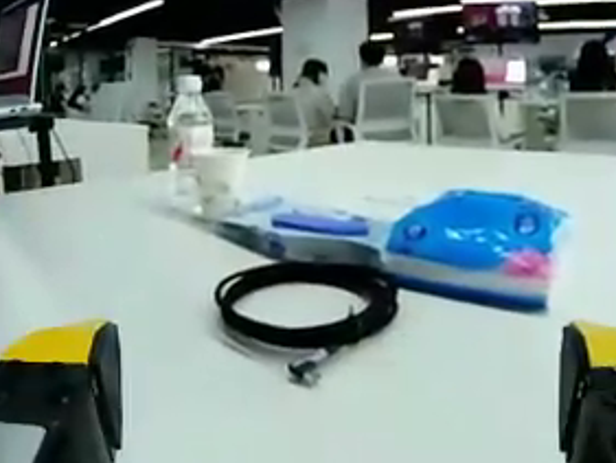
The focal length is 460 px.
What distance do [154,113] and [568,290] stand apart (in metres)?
5.063

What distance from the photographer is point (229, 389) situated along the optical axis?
25.2cm

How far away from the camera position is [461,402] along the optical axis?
0.751ft

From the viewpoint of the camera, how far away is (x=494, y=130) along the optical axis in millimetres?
2668

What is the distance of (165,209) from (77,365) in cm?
58.5

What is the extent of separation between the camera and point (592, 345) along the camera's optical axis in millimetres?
89

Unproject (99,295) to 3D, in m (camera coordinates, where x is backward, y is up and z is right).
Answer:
(-0.365, -0.060, -0.173)

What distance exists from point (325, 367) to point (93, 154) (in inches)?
86.83

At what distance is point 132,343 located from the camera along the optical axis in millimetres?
295

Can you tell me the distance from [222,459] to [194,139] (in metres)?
0.457

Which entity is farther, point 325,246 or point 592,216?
point 592,216

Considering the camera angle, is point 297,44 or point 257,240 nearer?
point 257,240

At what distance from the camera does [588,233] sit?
18.06 inches

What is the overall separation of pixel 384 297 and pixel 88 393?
0.267 metres

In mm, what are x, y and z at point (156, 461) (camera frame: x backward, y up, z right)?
(-191, -110, -69)

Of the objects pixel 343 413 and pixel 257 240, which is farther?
pixel 257 240

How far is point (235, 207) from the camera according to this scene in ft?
1.917

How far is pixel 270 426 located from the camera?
0.728ft

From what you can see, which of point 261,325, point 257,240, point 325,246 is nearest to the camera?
point 261,325

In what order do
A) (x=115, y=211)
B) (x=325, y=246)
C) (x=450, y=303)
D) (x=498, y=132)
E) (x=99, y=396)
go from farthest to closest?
1. (x=498, y=132)
2. (x=115, y=211)
3. (x=325, y=246)
4. (x=450, y=303)
5. (x=99, y=396)

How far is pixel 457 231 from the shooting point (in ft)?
1.141

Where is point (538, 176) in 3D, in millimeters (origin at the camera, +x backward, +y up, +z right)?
(-793, 86, 427)

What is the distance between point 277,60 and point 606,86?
361.3 centimetres
